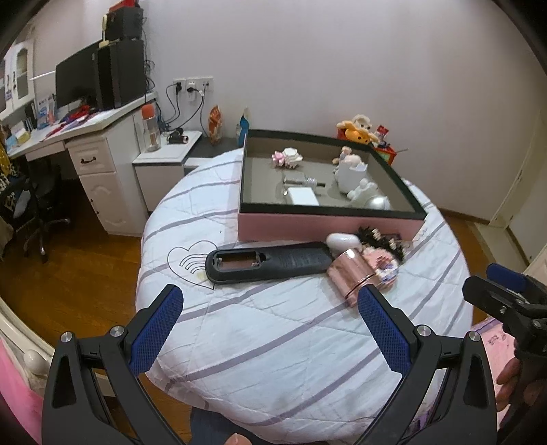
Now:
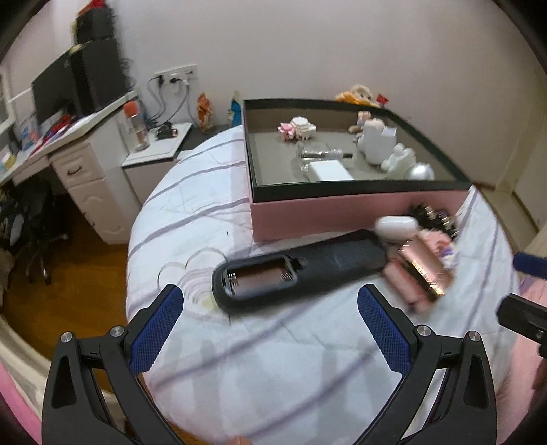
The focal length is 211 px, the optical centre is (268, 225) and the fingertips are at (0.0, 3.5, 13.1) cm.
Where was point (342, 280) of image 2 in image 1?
[294, 273]
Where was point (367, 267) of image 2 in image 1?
[315, 268]
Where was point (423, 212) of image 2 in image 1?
[370, 233]
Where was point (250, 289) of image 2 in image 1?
[230, 269]
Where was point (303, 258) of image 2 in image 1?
[268, 254]
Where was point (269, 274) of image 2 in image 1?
[244, 262]
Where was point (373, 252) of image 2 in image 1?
[322, 258]
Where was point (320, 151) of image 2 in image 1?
[299, 179]
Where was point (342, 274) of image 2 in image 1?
[295, 269]
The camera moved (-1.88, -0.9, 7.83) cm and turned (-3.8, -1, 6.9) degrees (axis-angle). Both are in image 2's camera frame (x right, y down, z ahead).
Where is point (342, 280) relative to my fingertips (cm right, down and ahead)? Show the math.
Same point in image 1: (294, 273)
Lens distortion: too large to triangulate
Depth: about 15.1 cm
Right of the camera: about 5.6 cm
Down from the camera: about 4.3 cm
Offset = (right, down, depth) - fingertips = (5.6, 4.3, 15.1) - (0.0, 3.5, 13.1) = (5.6, 0.8, 2.0) cm
Between the fingers? no
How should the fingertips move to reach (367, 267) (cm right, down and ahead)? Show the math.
Same point in image 1: (315, 268)
Lens distortion: too large to triangulate
Depth: about 15.6 cm
Right of the camera: about 8.0 cm
Down from the camera: about 3.5 cm
Offset = (right, down, depth) - fingertips = (8.0, 3.5, 15.6) - (0.0, 3.5, 13.1) = (8.0, 0.0, 2.5) cm
Between the fingers? no
